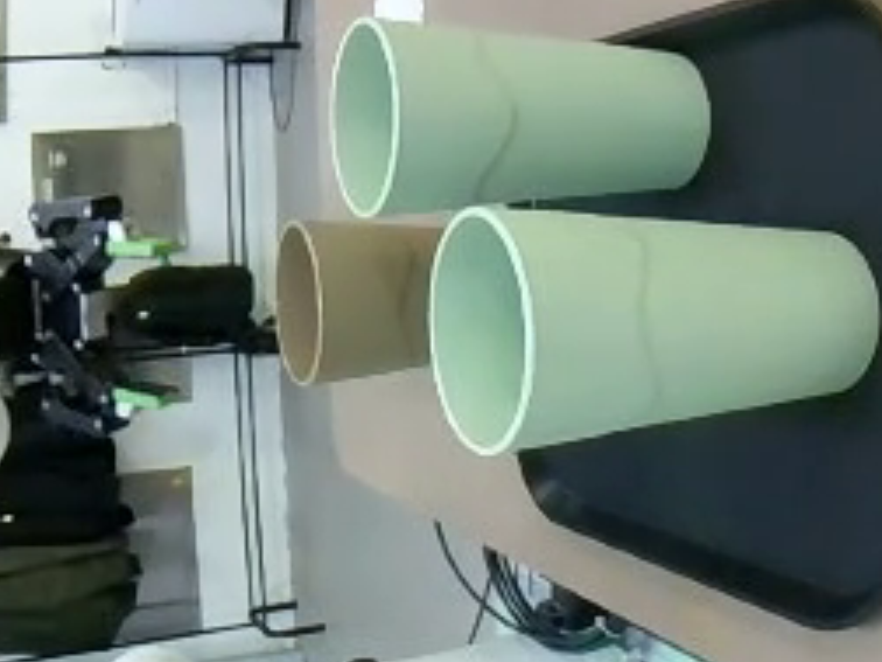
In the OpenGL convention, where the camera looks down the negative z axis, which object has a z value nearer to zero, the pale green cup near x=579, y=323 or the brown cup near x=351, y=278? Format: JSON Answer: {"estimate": "the pale green cup"}
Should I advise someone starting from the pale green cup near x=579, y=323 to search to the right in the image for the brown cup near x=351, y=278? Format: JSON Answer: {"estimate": "no"}
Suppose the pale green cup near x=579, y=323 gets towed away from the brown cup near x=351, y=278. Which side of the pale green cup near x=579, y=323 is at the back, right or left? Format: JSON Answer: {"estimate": "left"}
